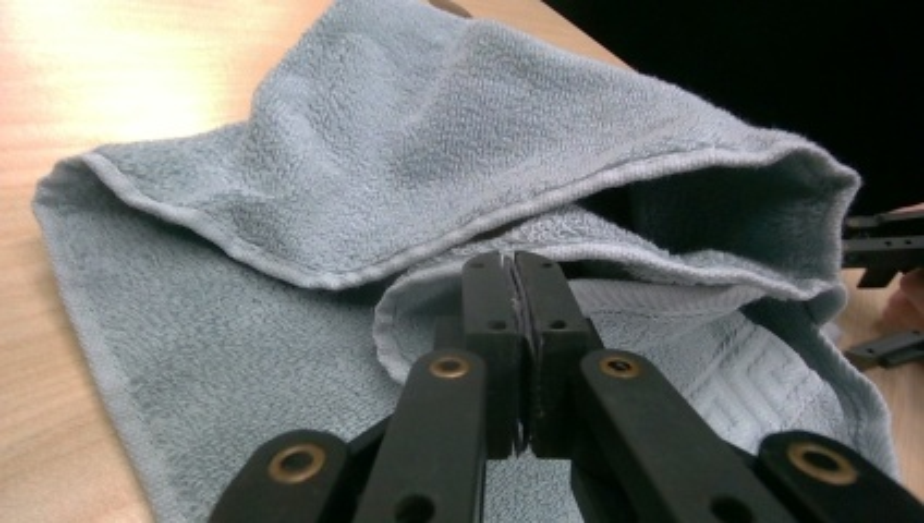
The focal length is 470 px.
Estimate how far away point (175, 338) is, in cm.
12.6
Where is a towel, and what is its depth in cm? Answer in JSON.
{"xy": [264, 242], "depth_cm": 16.6}
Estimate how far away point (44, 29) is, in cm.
20.2
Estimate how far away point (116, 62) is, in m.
0.207
